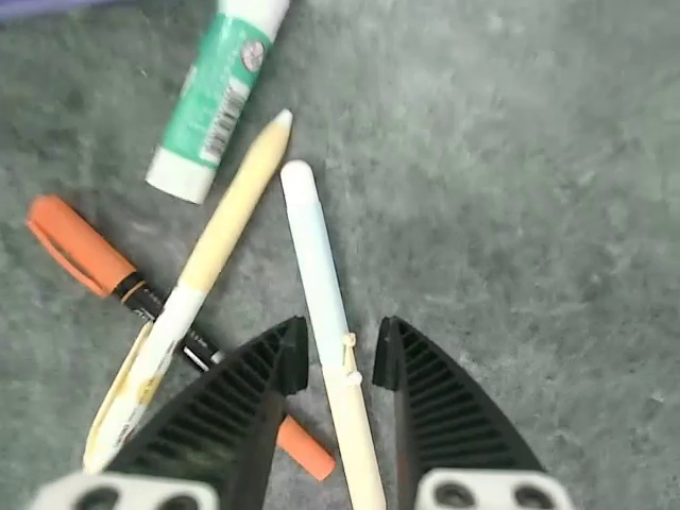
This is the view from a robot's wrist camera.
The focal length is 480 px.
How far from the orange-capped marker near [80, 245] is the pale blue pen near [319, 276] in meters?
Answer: about 0.081 m
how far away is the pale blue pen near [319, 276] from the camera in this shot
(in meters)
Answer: about 0.161 m
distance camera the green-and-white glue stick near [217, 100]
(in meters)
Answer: about 0.151 m
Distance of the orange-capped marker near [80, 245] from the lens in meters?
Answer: about 0.161 m
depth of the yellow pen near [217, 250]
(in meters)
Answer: about 0.158 m
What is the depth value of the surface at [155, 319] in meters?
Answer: about 0.164 m
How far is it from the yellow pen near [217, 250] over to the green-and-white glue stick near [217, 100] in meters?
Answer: about 0.048 m
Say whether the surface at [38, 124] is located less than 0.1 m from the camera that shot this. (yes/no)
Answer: no
